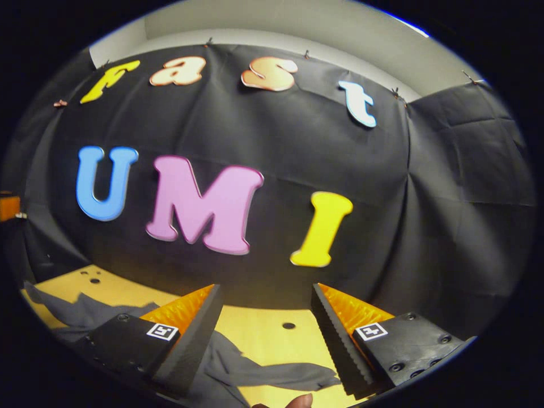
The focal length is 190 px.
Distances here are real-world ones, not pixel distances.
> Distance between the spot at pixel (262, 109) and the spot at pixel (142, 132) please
about 0.436 metres
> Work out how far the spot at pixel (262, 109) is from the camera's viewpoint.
about 0.551 metres
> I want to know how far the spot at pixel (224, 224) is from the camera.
about 0.555 metres
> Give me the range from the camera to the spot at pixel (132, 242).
about 0.524 metres
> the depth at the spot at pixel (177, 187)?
about 0.511 metres
